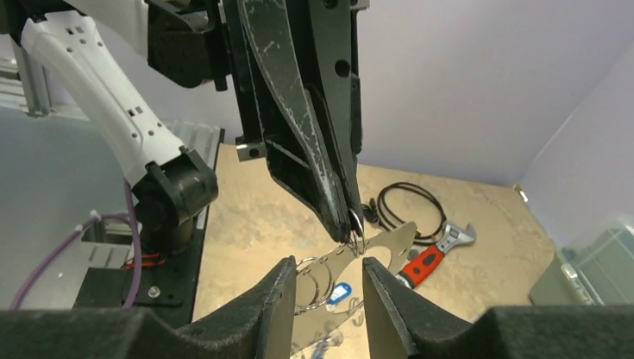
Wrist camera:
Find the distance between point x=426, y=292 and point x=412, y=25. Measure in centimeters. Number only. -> 45.6
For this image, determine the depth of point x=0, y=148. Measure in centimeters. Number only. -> 58.0
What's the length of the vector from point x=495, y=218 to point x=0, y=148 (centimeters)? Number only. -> 89.6
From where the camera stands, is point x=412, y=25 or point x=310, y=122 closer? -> point x=310, y=122
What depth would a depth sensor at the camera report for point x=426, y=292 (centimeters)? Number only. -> 58.7
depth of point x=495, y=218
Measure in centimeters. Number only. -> 78.9
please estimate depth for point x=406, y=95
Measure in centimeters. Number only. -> 74.2
